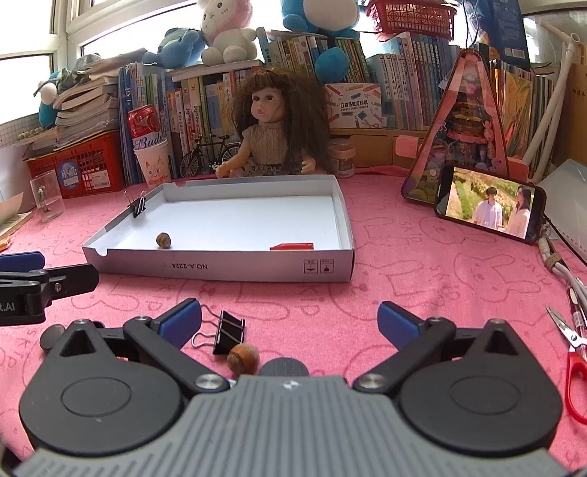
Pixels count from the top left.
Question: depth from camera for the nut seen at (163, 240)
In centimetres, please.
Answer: 31.1

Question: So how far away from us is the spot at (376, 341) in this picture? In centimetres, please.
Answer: 19.2

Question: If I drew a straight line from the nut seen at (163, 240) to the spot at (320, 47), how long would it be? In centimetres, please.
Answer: 52.8

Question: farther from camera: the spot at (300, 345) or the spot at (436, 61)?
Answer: spot at (436, 61)

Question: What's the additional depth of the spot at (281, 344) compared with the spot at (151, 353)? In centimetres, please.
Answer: 13.2

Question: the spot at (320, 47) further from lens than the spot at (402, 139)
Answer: yes

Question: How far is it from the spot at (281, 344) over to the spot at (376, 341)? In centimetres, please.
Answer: 7.1

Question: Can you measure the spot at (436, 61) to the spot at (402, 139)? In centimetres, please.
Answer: 28.7

